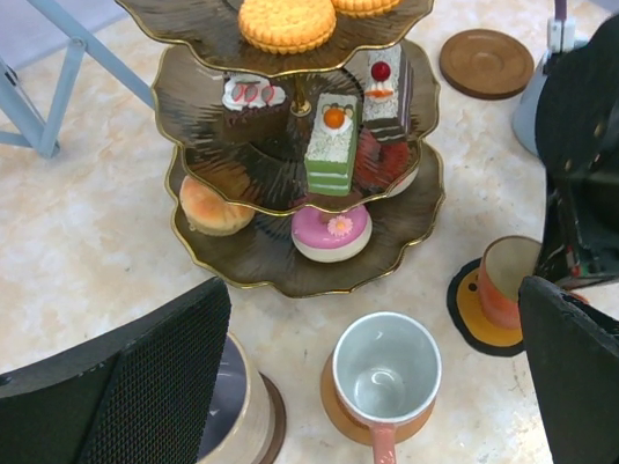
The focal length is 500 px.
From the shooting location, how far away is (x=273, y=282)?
407 mm

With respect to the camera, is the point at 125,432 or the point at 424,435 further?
the point at 424,435

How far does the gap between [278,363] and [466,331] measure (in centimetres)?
15.7

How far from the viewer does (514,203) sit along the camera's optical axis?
468 mm

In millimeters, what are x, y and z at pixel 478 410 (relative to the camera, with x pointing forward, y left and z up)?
(376, -131, -139)

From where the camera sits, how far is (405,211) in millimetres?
446

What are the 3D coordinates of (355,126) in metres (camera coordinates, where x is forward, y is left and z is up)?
(0.342, -0.033, 0.073)

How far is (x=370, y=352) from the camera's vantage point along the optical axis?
359 millimetres

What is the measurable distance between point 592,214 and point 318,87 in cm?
20.3

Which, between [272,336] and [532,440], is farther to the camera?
[272,336]

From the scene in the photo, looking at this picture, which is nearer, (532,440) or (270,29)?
(270,29)

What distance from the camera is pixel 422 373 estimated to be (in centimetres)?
33.1

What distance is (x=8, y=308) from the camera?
0.454m

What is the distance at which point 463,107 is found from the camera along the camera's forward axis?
0.535 m

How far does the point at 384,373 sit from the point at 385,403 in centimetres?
2.2

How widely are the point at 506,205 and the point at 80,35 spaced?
39.0 centimetres

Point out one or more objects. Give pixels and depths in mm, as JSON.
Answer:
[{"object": "pale mug", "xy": [243, 411], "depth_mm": 272}]

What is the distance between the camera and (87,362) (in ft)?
0.292
